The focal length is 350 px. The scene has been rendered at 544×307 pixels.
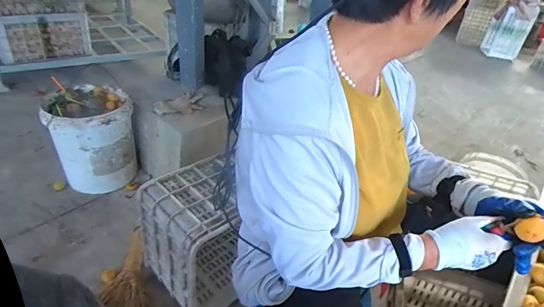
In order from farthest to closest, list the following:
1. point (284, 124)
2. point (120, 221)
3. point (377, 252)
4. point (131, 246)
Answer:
point (120, 221) > point (131, 246) > point (377, 252) > point (284, 124)

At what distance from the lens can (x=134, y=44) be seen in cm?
262.3

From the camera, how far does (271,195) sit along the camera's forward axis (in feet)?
1.840

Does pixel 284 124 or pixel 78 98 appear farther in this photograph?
pixel 78 98

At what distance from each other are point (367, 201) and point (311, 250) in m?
0.129

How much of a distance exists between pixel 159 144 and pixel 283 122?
95.3 cm

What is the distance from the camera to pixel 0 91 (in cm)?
206.3

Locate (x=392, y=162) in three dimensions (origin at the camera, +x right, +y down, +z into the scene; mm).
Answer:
(225, 17, 655)

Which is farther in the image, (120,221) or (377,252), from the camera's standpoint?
(120,221)

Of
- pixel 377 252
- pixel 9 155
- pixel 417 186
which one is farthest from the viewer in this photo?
pixel 9 155

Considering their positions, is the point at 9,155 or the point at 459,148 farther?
the point at 459,148

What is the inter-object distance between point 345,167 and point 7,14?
2.187 metres

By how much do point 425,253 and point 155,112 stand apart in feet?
3.531

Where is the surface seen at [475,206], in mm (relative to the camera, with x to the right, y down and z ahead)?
(383, 99, 660)

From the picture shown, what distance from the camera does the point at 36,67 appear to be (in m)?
2.065

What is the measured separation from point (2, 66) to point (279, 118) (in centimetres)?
222.6

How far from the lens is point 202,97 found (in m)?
1.398

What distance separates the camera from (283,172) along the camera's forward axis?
0.532 m

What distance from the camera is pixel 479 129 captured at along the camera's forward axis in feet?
7.288

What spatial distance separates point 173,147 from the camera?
4.363ft

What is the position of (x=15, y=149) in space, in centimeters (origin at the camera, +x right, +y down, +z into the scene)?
(-117.3, -1.9, 160.4)

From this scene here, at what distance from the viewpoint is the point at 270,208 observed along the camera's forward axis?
568mm

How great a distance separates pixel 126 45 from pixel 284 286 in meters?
2.527
